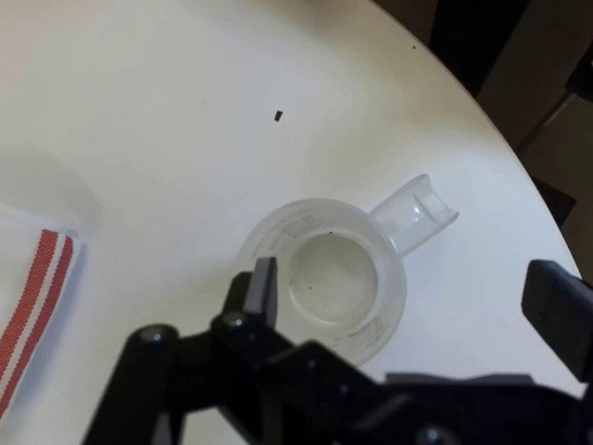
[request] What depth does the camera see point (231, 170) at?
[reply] 32.2 centimeters
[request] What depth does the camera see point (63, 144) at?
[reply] 35.3 centimeters
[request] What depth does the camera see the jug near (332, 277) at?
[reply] 29.9 centimeters
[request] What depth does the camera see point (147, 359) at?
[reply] 10.1 centimeters
